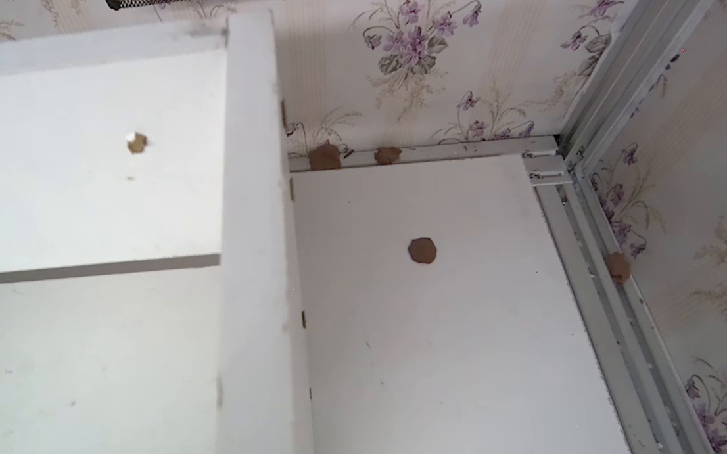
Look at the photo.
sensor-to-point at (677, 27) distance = 49 cm
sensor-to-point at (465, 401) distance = 42 cm
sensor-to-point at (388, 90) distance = 53 cm
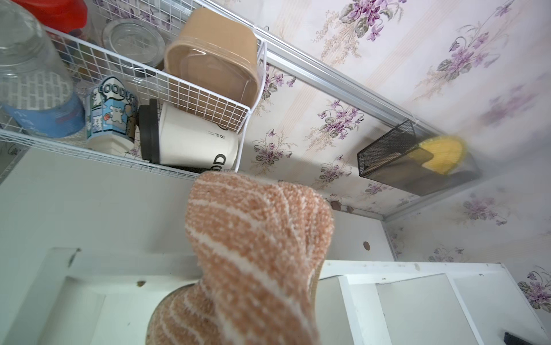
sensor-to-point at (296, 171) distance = 63 cm
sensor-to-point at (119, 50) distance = 24 cm
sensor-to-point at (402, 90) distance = 42 cm
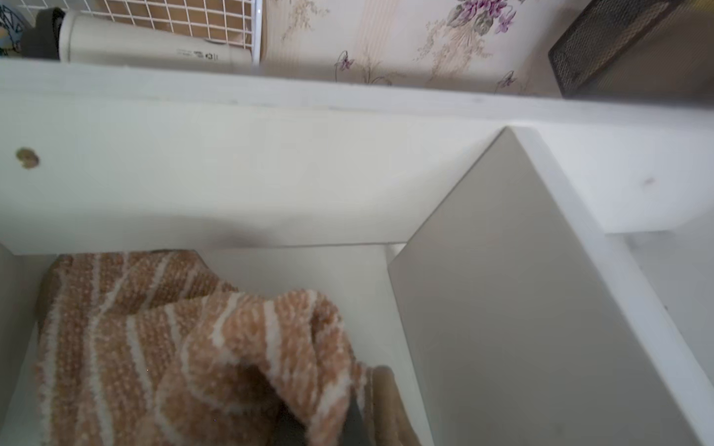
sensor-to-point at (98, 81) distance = 8 cm
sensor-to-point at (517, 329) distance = 12 cm
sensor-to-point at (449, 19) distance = 38 cm
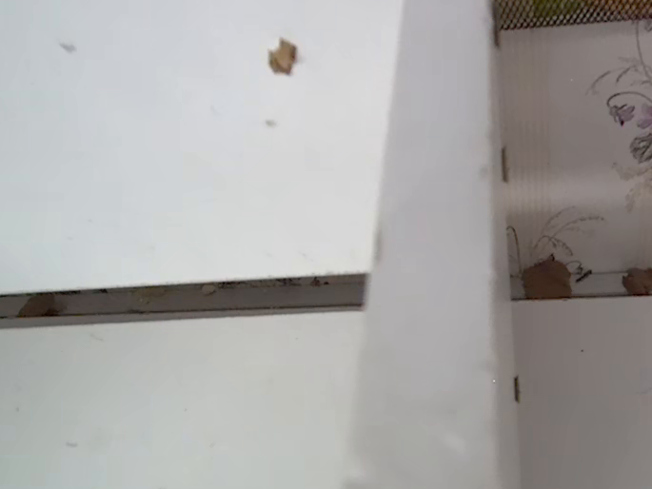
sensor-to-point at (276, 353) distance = 18 cm
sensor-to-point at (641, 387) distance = 41 cm
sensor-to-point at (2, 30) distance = 14 cm
